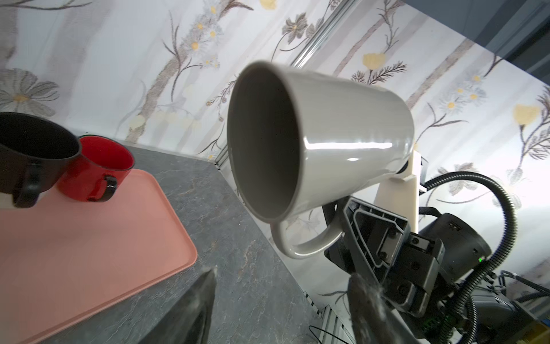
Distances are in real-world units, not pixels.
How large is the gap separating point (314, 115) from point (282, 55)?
0.802 metres

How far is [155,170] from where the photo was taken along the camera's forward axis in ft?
1.795

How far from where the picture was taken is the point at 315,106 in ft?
0.274

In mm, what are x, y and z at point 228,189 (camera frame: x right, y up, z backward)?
(-216, -75, -785)

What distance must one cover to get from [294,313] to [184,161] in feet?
1.915

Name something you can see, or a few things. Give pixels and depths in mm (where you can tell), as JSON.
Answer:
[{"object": "red mug", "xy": [98, 170], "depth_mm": 318}, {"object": "black mug", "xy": [26, 166]}]

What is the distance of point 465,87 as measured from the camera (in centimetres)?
62.1

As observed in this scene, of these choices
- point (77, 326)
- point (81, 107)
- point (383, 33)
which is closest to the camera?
point (77, 326)

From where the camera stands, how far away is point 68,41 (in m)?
0.376

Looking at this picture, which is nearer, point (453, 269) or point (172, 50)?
point (453, 269)

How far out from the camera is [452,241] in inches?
8.44

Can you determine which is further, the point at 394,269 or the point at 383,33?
the point at 383,33

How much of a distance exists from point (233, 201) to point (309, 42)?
2.279 feet

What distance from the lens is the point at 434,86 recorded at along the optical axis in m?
0.652

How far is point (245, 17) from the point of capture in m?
0.580

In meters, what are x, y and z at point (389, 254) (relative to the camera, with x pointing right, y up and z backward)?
(0.096, -0.070, -0.171)

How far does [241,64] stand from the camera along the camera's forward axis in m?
0.678

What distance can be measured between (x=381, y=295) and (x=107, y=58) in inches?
25.15
